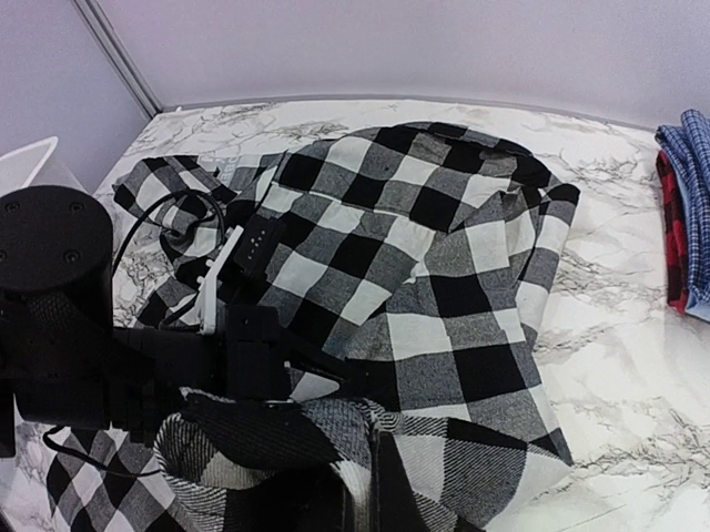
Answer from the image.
Input: how far away is point column 27, row 223 from the camera in this shot
Output: 10.3 centimeters.
Input: I'd like the distance from the camera to point column 608, row 480.
Output: 19.5 centimeters.
Input: How far apart, point to point, are point column 239, row 299 and point column 122, row 269?
Output: 28.9 centimeters.
